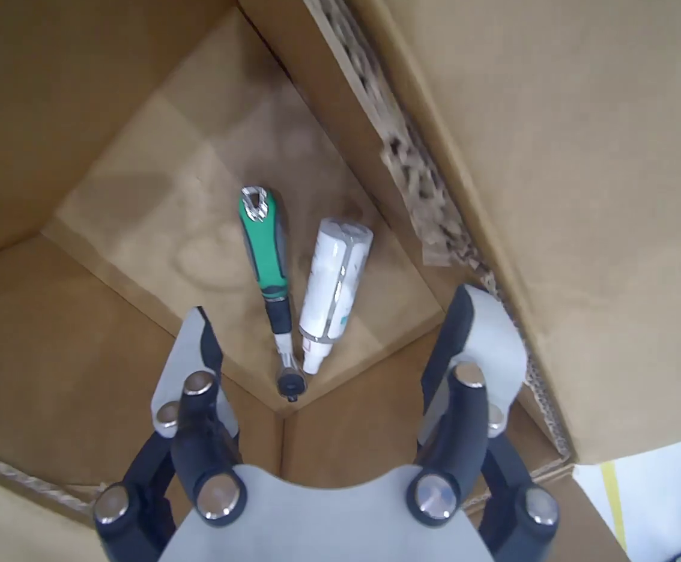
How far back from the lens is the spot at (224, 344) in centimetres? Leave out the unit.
28.0
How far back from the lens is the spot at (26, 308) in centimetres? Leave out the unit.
17.9
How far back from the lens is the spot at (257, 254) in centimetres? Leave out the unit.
21.2
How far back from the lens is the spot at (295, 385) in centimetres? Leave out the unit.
27.9
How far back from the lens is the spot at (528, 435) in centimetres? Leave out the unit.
18.4
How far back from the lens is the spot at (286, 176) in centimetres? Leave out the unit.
21.6
